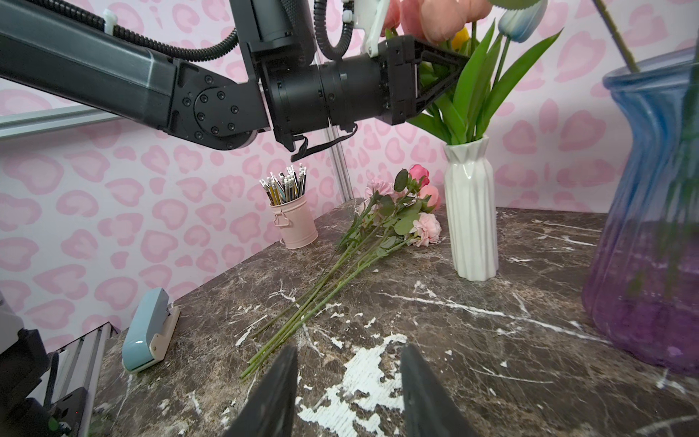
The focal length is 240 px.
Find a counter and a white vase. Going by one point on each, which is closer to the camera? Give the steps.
Counter: at (510, 321), depth ≈ 28.0 cm
White vase: at (472, 226), depth ≈ 31.9 cm
Depths: 28.0 < 31.9
Closer: counter
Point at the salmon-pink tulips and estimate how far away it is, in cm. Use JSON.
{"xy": [439, 19], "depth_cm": 23.9}
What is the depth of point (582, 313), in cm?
26.5
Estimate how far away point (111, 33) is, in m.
0.188
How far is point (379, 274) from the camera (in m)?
0.429
